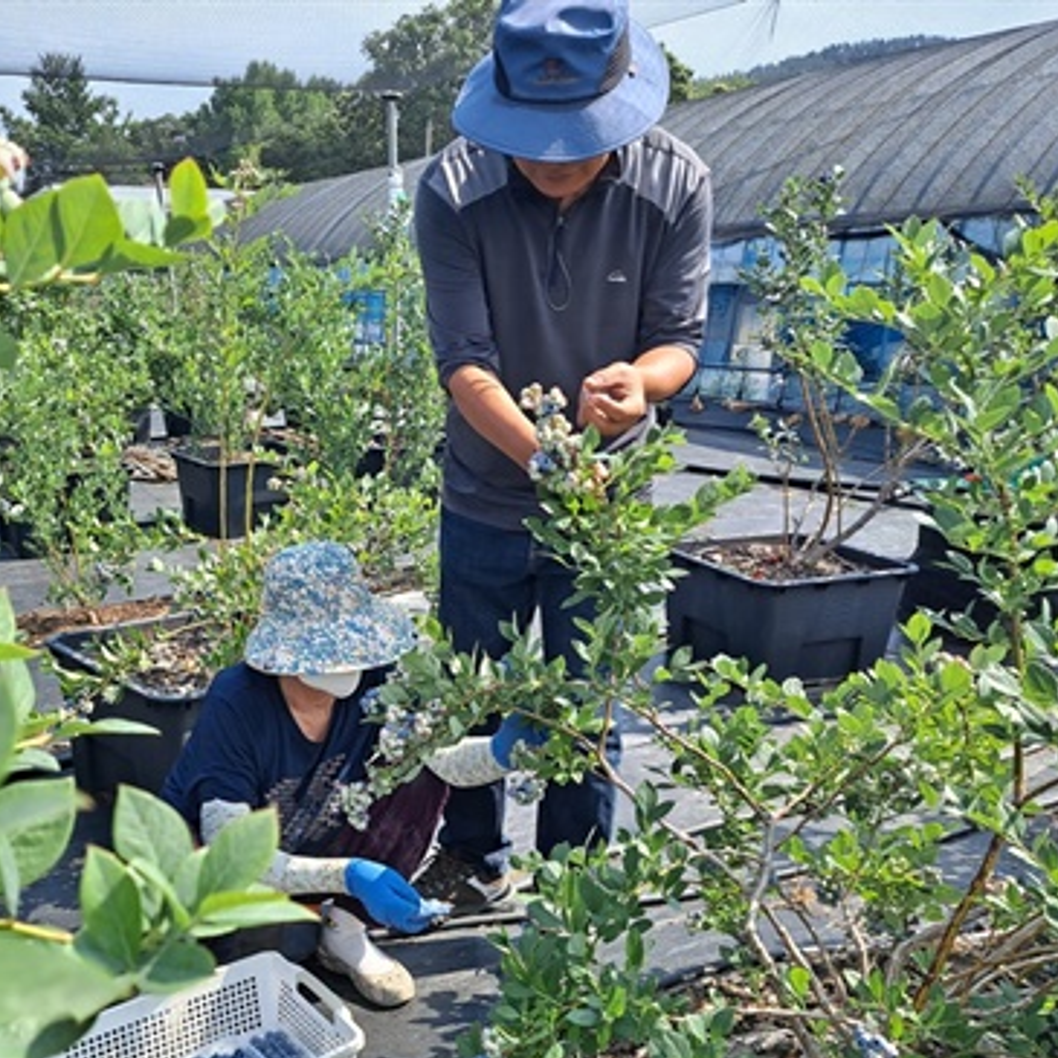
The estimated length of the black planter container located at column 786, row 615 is 0.56 m.
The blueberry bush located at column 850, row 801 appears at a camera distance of 2.26 m.
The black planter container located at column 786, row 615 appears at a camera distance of 4.39 m.
